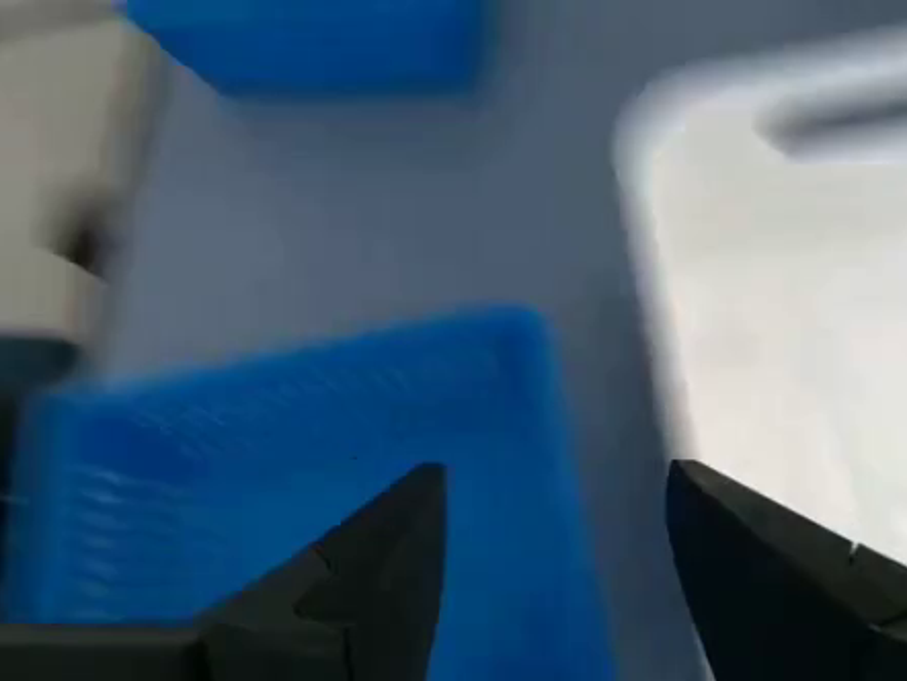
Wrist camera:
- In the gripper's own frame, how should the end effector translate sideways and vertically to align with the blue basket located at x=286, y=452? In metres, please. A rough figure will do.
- 0.08 m to the left, then 0.05 m down.
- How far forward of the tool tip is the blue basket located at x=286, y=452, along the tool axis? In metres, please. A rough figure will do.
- 0.11 m.
